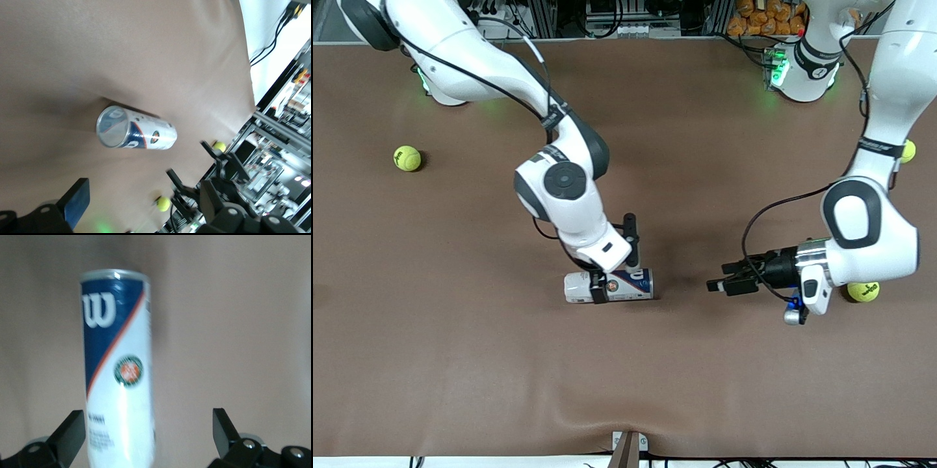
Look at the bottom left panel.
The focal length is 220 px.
hmm, the can at 119,373... left of my hand or right?
A. left
B. right
A.
Looking at this wrist-camera photo, should the end effector go up or down to be pointed right at the can at 119,373?
A. up
B. down
A.
How far back from the lens is the can at 119,373?
A. 31.7 centimetres
B. 10.7 centimetres
C. 6.2 centimetres
D. 18.4 centimetres
D.
